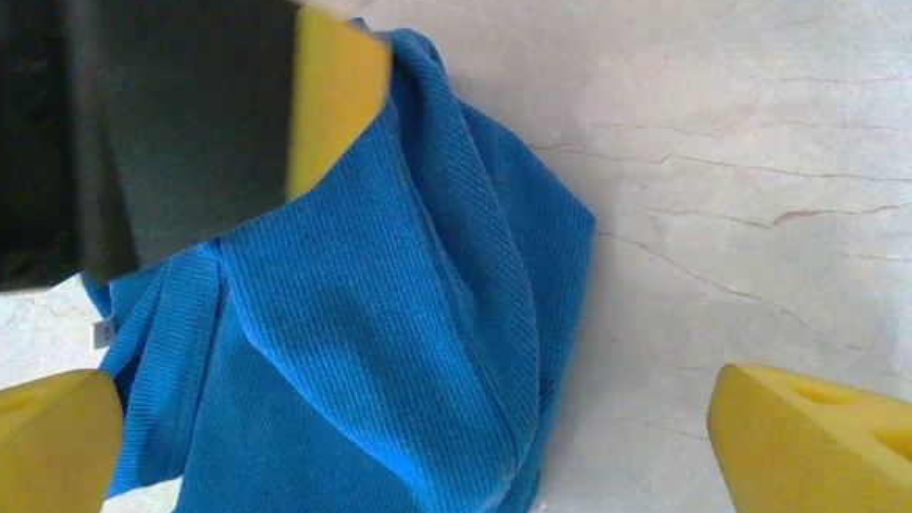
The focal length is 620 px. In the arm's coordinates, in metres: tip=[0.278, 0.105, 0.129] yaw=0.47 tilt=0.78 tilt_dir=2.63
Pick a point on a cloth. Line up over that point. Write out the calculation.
Cloth: pixel (342, 366)
Where the gripper would land: (543, 350)
Error right in the image ≈ -0.041 m
Error up in the image ≈ -0.004 m
Image right, in the arm's axes = (cos(yaw), sin(yaw)) = (cos(0.47), sin(0.47)) = (0.892, 0.453)
Image up, in the arm's axes = (-sin(yaw), cos(yaw)) = (-0.453, 0.892)
Move = error right × image right + error up × image up = -0.041 × (0.892, 0.453) + (-0.004) × (-0.453, 0.892) = (-0.035, -0.022) m
New position = tip + move = (0.278, 0.105) + (-0.035, -0.022) = (0.243, 0.083) m
Distance to move = √((-0.035)² + (-0.022)²) = 0.041 m
Lined up before moving (within 0.02 m)? 0.041 ≥ 0.02, so no
